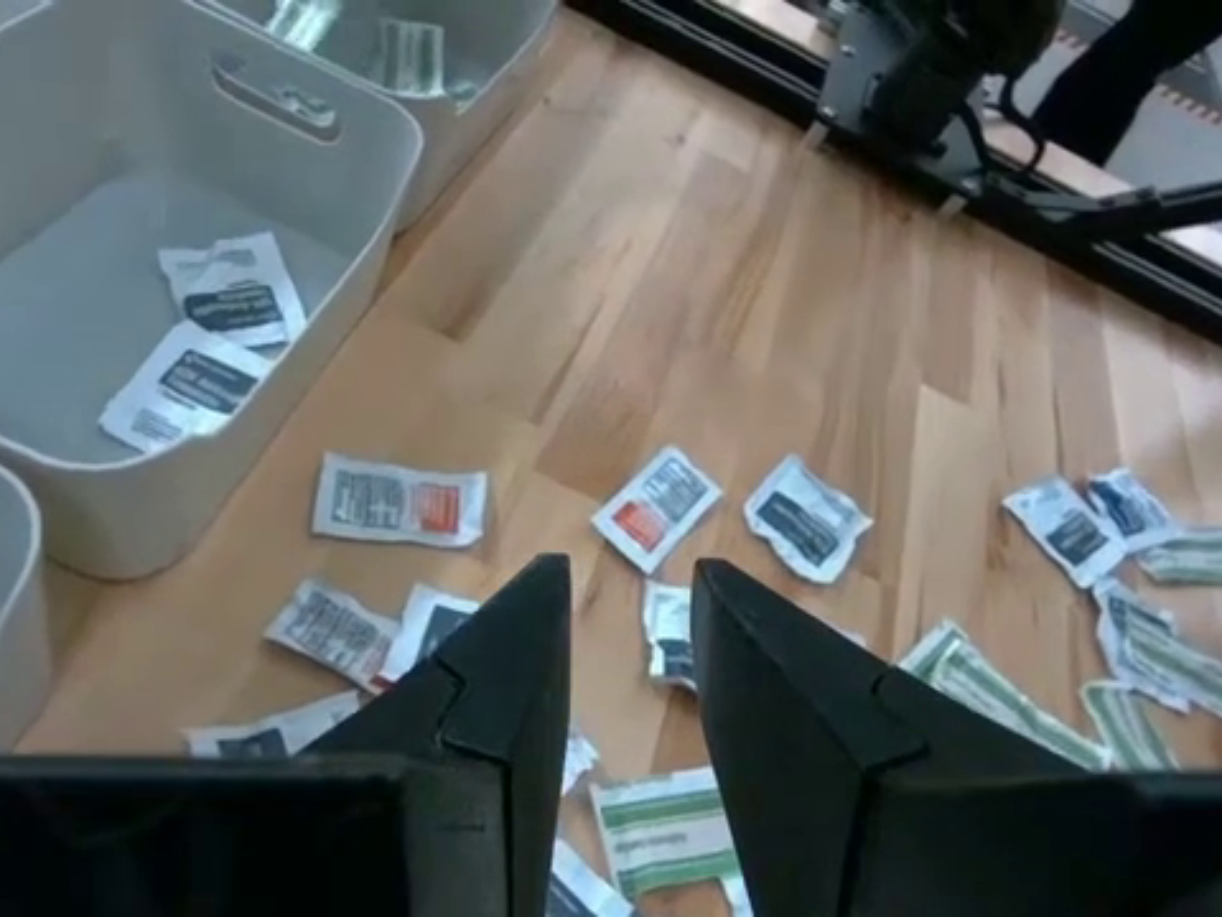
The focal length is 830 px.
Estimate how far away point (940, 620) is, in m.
0.363
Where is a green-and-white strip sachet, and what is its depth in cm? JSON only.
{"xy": [658, 813], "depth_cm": 27.6}
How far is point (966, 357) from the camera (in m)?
0.484
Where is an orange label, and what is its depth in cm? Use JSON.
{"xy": [434, 497], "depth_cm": 31.9}
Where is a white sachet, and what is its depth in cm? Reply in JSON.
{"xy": [383, 500], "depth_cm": 31.2}
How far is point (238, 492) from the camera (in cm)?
29.5
